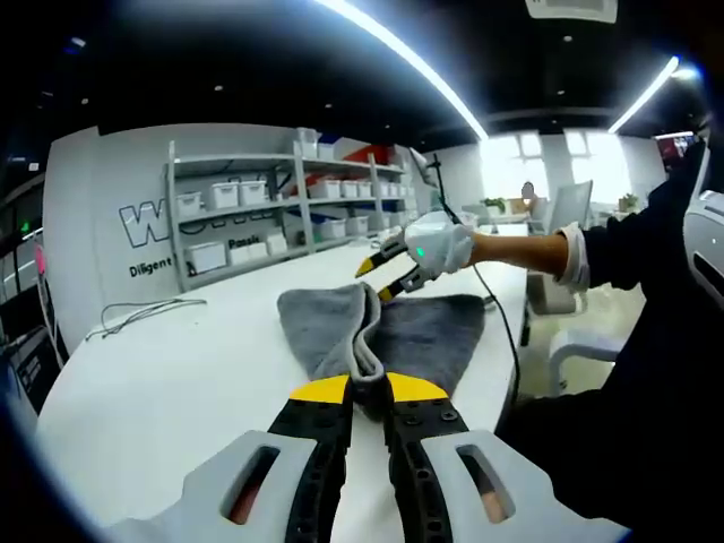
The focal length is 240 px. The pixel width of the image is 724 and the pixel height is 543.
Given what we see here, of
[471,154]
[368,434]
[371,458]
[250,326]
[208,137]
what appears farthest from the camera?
[471,154]

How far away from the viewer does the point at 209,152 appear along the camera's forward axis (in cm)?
237.7

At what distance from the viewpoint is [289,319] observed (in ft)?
1.286

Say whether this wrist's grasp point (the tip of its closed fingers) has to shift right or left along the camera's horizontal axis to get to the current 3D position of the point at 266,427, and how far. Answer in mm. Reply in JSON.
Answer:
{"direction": "left", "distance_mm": 91}

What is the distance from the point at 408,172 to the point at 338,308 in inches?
221.19

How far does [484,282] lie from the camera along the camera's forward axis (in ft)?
1.577

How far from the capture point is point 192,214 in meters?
1.944

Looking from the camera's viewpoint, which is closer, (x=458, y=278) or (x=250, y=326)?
(x=250, y=326)

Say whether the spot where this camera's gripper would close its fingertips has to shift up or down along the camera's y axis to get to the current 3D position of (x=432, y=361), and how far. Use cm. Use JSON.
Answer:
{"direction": "down", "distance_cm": 4.7}

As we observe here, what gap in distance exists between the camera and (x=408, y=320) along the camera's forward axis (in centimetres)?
34.5

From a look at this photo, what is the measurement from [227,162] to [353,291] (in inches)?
102.64

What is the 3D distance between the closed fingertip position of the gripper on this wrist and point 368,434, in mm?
93

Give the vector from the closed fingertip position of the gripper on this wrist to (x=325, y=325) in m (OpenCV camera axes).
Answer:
(-0.059, 0.031, 0.220)

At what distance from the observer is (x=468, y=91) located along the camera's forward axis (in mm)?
3144

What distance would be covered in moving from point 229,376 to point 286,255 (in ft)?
8.601

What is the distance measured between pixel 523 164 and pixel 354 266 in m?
6.249

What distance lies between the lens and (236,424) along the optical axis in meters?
0.173

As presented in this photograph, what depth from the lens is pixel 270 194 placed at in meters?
3.213

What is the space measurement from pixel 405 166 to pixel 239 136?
375.8cm

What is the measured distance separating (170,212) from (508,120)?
22.394ft

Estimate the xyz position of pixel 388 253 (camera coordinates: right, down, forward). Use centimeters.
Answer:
(3.6, -2.7, 40.0)

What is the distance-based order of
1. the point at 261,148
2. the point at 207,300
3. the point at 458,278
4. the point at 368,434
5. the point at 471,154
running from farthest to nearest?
the point at 471,154
the point at 261,148
the point at 207,300
the point at 458,278
the point at 368,434

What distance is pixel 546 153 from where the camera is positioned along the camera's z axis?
431.2 cm

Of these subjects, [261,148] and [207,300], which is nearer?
[207,300]

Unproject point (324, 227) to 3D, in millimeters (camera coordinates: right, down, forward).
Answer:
(-662, -650, 3636)

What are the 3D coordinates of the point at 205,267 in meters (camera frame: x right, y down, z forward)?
(-1.740, -0.026, 2.162)

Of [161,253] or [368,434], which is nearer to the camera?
[368,434]
